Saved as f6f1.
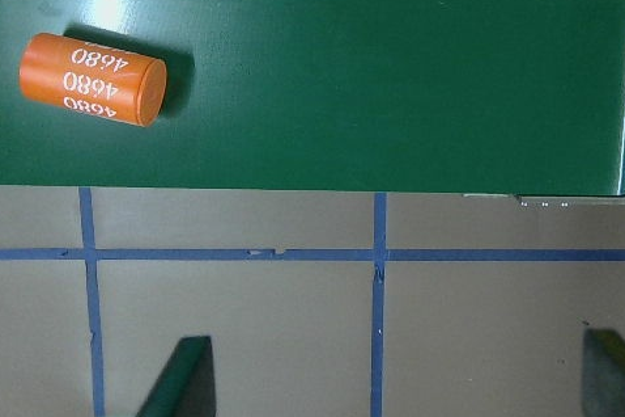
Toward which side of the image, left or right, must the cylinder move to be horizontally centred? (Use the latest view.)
Right
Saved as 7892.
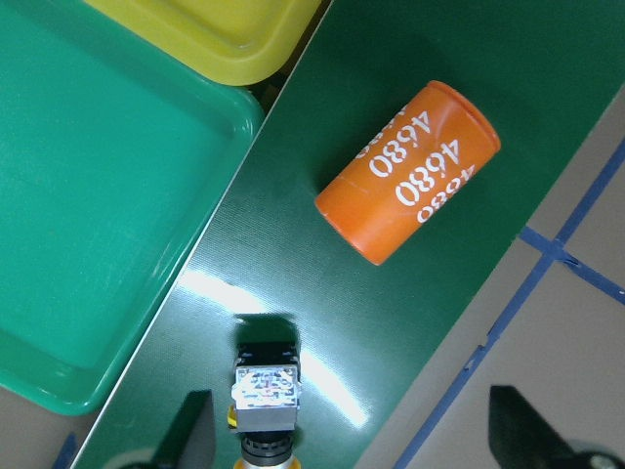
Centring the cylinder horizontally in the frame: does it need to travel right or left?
Left
